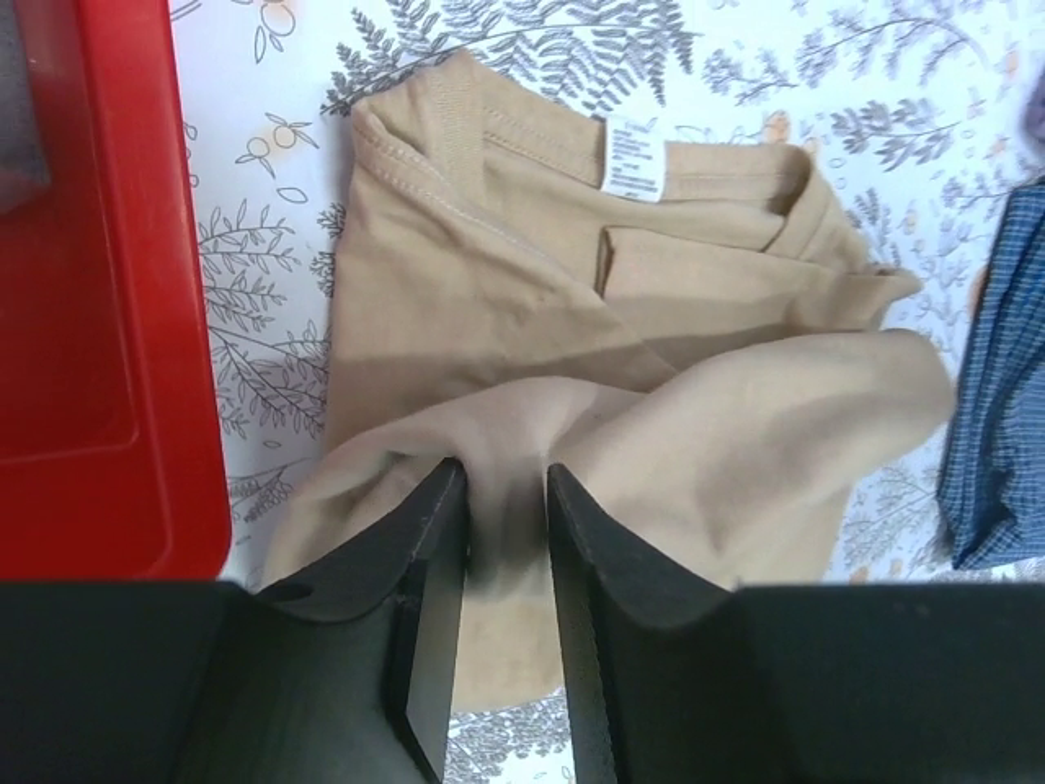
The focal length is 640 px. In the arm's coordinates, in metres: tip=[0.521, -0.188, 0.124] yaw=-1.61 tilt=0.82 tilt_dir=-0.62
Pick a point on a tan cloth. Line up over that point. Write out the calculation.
Tan cloth: pixel (492, 270)
Spot straight below the gripper: (497, 471)
Gap right in the picture ≈ 0.042 m
Gap up in the picture ≈ 0.045 m
Picture right, in the arm's axes = (cos(yaw), sin(yaw)) = (cos(-1.61), sin(-1.61)) = (-0.039, -0.999)
Picture up, in the arm's axes = (-sin(yaw), cos(yaw)) = (0.999, -0.039)
Move = gap right · picture right + gap up · picture up = 0.042 · (-0.039, -0.999) + 0.045 · (0.999, -0.039) = (0.043, -0.044) m
Goal = tip + move = (0.521, -0.188) + (0.043, -0.044) = (0.564, -0.232) m
Length of the move = √(0.043² + (-0.044)²) = 0.062 m
Lined up before moving (within 0.02 m)? 0.062 ≥ 0.02, so no
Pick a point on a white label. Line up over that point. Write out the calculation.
White label: pixel (637, 159)
Spot straight below the gripper: (497, 471)
Gap right in the picture ≈ 0.113 m
Gap up in the picture ≈ 0.088 m
Picture right, in the arm's axes = (cos(yaw), sin(yaw)) = (cos(-1.61), sin(-1.61)) = (-0.039, -0.999)
Picture up, in the arm's axes = (-sin(yaw), cos(yaw)) = (0.999, -0.039)
Move = gap right · picture right + gap up · picture up = 0.113 · (-0.039, -0.999) + 0.088 · (0.999, -0.039) = (0.084, -0.116) m
Goal = tip + move = (0.521, -0.188) + (0.084, -0.116) = (0.605, -0.304) m
Length of the move = √(0.084² + (-0.116)²) = 0.143 m
Lined up before moving (within 0.02 m)? 0.143 ≥ 0.02, so no
